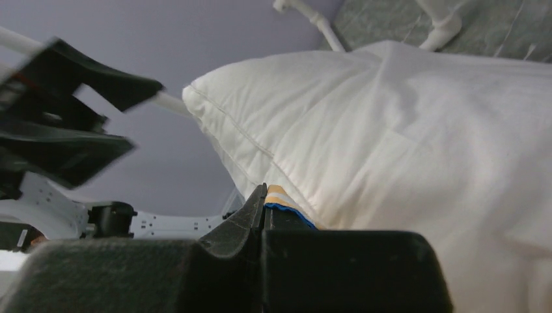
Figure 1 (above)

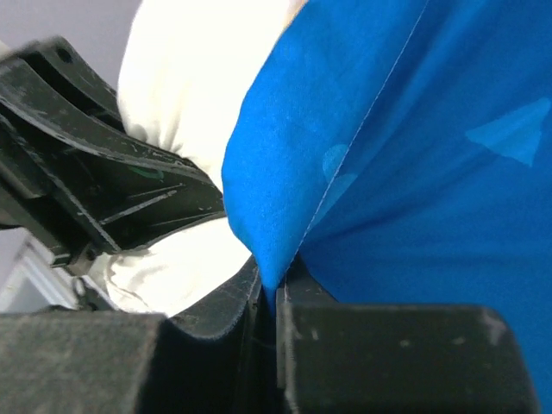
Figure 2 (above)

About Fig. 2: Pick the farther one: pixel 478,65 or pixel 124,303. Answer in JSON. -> {"answer": "pixel 124,303"}
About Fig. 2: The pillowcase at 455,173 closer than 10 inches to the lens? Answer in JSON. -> {"answer": true}
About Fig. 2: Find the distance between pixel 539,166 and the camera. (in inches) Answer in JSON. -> {"answer_in": 6.4}
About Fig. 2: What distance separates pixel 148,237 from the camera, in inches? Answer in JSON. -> {"answer_in": 8.1}
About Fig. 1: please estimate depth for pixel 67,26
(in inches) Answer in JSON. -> {"answer_in": 24.5}
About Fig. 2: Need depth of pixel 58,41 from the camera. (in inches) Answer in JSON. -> {"answer_in": 6.9}
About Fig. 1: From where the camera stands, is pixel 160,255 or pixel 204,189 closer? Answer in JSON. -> {"answer": "pixel 160,255"}
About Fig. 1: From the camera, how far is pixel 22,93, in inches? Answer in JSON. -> {"answer_in": 10.7}
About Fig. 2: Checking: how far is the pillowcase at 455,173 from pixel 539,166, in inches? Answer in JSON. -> {"answer_in": 1.5}
